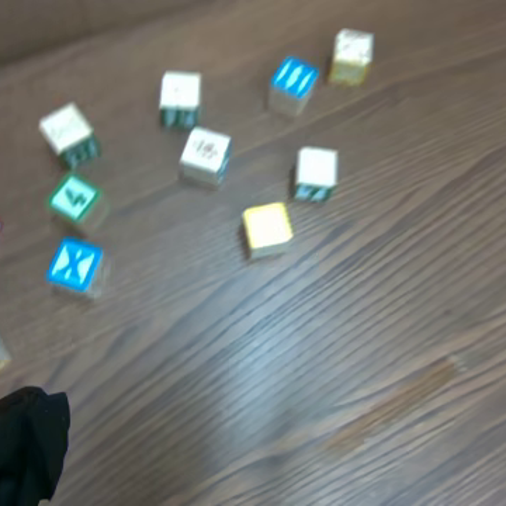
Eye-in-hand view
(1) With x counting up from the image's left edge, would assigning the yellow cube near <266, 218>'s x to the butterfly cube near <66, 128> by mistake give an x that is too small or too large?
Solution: too large
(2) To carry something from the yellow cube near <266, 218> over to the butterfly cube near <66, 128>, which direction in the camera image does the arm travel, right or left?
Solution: left
